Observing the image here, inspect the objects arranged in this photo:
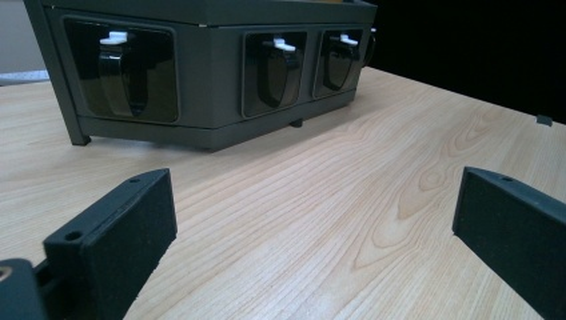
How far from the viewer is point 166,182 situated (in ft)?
0.29

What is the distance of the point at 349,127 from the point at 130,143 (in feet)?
0.86

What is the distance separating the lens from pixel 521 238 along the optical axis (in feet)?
0.24

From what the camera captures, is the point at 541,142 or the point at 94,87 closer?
the point at 94,87

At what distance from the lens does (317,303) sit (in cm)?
15.9

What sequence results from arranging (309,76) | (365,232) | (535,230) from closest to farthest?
1. (535,230)
2. (365,232)
3. (309,76)

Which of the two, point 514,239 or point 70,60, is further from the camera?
point 70,60

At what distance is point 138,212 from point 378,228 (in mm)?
185

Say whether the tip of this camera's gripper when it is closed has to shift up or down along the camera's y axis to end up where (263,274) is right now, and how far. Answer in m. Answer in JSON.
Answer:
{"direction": "down", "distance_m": 0.060}

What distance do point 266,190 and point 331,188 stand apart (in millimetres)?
58

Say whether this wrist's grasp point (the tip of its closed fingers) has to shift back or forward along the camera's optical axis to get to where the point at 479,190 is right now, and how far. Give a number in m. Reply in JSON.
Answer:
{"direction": "back", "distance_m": 0.027}

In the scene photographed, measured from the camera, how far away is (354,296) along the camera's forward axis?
0.17 m

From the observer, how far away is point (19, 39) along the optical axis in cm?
112.8

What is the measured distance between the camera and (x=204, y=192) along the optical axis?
0.23m

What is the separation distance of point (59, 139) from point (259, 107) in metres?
0.21

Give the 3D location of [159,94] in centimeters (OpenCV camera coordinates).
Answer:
(-11.5, -6.2, 27.0)

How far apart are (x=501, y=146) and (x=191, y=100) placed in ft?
1.33

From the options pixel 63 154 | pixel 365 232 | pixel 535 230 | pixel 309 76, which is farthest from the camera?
pixel 309 76

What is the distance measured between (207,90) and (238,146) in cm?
6.8

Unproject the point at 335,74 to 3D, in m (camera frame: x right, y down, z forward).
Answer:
(0.068, -0.112, 0.375)

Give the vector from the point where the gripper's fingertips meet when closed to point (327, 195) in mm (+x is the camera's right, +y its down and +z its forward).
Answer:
(28, 22, 133)

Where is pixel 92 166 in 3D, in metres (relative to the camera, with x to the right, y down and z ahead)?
(-0.171, 0.005, 0.259)

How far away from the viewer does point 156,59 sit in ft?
0.83

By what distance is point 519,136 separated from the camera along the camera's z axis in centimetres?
43.7

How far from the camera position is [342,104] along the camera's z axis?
1.449 feet

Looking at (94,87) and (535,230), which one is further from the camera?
(94,87)

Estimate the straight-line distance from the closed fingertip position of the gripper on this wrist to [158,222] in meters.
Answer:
0.06
